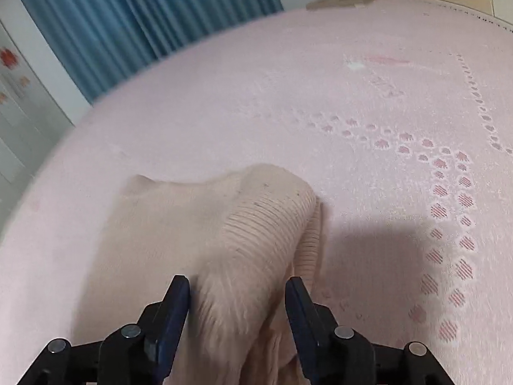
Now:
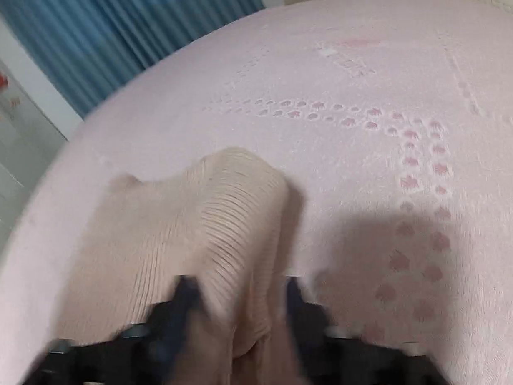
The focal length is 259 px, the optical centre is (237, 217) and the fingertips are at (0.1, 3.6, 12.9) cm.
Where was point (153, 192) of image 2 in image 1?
[178, 195]
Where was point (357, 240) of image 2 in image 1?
[390, 262]
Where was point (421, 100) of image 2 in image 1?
[448, 128]
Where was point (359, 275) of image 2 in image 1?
[392, 295]
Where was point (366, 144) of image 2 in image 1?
[400, 169]
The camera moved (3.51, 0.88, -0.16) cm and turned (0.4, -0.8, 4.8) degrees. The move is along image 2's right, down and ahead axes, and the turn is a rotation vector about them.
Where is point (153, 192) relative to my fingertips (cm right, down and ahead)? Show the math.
Same point in image 1: (178, 195)
Lens distortion: too large to triangulate
Depth by eye ≈ 28.5 cm
Right of the camera ≈ -9.6 cm
Down from the camera ≈ -3.0 cm
Offset = (right, down, depth) − fingertips = (-9.6, -3.0, 28.5) − (0.1, 3.6, 12.9) = (-9.7, -6.6, 15.6) cm
Between the fingers? no
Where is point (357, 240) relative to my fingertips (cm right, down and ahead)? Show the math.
Same point in image 1: (390, 262)
Lens distortion: too large to triangulate
Depth by eye ≈ 15.7 cm
Right of the camera ≈ 7.9 cm
Down from the camera ≈ 1.5 cm
Offset = (right, down, depth) − fingertips = (7.9, 1.5, 15.7) − (0.1, 3.6, 12.9) = (7.8, -2.1, 2.8) cm
Between the fingers? no
